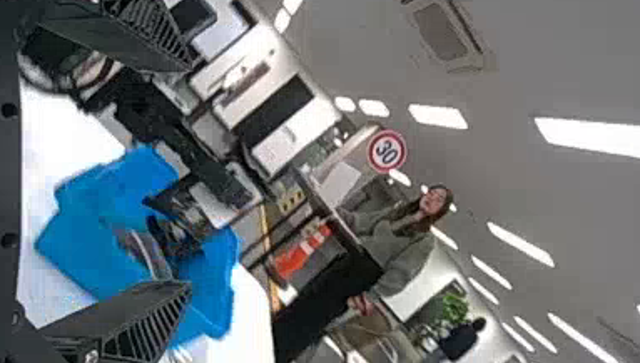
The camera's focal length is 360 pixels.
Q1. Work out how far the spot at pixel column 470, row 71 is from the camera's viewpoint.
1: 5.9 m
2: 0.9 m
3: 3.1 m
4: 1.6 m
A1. 3

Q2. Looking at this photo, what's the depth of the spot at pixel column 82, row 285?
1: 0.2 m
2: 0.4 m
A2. 2

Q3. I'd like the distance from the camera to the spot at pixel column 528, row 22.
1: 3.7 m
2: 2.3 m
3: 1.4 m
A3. 2

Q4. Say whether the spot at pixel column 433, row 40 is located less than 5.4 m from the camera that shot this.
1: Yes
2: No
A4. 1

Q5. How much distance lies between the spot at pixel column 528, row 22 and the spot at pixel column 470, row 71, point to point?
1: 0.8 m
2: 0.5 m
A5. 1

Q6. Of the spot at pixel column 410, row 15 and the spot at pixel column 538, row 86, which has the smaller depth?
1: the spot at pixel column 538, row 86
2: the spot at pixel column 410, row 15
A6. 1

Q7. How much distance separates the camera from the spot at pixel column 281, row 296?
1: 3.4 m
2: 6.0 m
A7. 1

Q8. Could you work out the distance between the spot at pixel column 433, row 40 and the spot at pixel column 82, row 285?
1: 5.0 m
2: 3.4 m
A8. 2

